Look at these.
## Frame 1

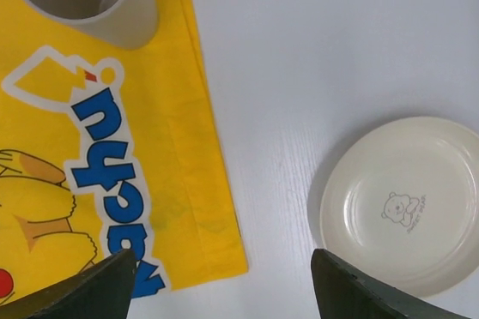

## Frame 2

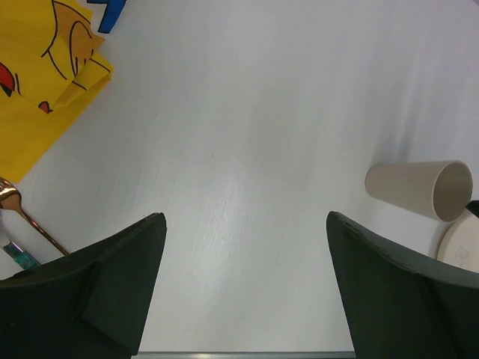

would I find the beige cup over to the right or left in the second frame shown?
right
